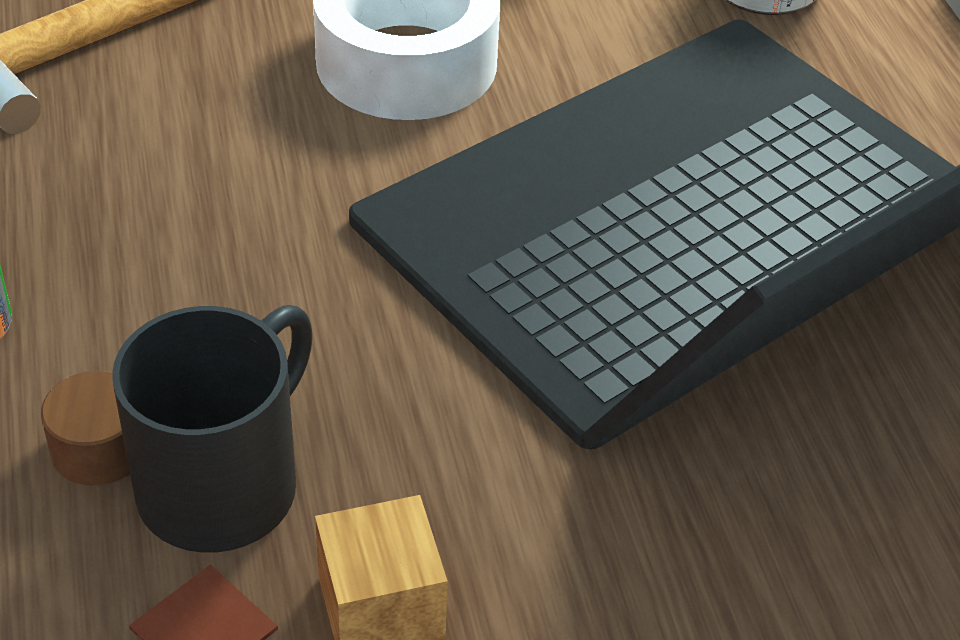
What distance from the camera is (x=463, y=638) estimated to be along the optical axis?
2.404ft

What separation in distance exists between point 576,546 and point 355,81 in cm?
33.9

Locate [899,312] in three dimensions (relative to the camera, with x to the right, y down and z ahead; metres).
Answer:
(0.226, -0.004, 0.883)

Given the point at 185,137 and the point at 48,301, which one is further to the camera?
the point at 185,137

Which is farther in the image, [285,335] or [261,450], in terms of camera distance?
[285,335]

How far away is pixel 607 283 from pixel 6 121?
36.1 centimetres

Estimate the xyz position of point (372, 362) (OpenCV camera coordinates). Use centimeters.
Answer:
(-5.5, 2.2, 84.5)

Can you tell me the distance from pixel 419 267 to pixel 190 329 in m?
0.161

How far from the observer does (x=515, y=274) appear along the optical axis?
0.874 m

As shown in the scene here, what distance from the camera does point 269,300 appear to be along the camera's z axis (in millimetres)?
873

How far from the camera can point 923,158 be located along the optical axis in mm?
954

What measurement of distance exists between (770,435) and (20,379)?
1.240ft

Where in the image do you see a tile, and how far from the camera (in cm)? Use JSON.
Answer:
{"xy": [204, 613], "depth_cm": 73.3}

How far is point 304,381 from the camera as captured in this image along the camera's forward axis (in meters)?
0.834

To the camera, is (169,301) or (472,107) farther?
(472,107)

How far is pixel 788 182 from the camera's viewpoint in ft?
3.062

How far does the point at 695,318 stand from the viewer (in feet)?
2.811

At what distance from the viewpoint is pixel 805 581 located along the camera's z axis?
2.495 ft
